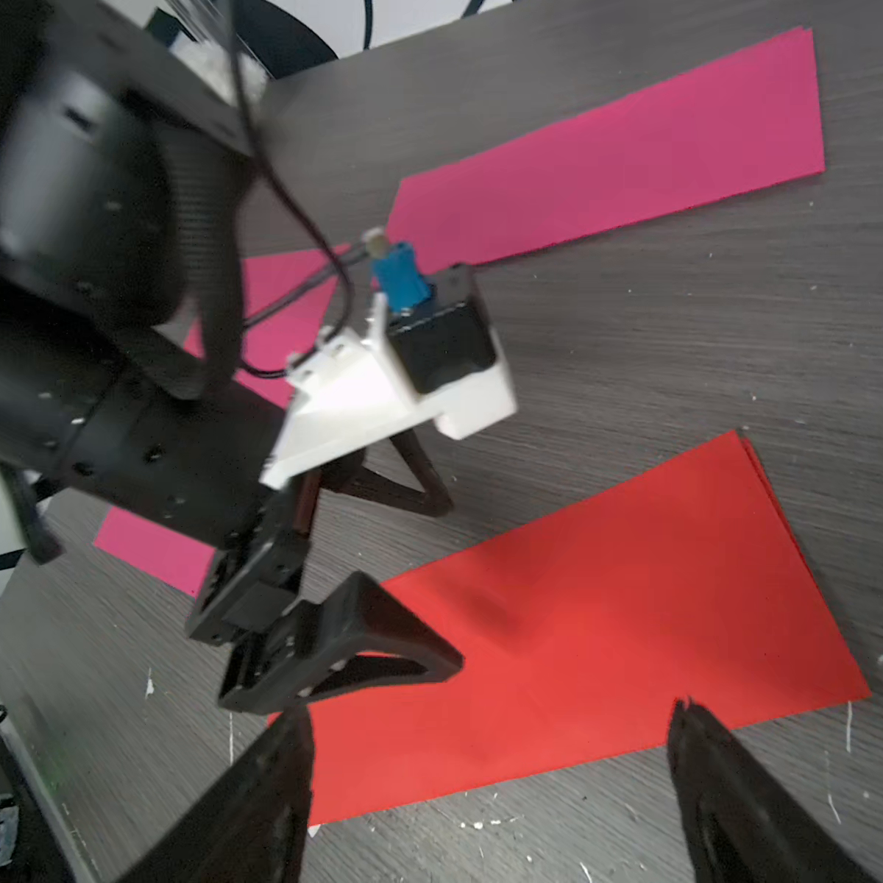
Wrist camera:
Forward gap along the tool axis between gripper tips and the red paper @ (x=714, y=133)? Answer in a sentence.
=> Measured along the approach axis, the fingertips are short of the red paper @ (x=714, y=133) by 26.9 cm.
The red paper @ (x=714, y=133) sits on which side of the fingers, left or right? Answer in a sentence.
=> Relative to the end effector, the red paper @ (x=714, y=133) falls on the right.
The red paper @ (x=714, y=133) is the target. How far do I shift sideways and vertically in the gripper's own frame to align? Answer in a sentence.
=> In the gripper's frame, pointing the fingers straight at the red paper @ (x=714, y=133) calls for a shift of 11.8 cm right and 11.2 cm up.
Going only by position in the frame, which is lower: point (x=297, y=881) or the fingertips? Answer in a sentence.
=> In the frame, point (x=297, y=881) appears lower than the fingertips.
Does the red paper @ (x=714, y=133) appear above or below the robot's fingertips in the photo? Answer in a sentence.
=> In the photo, the red paper @ (x=714, y=133) is above the robot's fingertips.
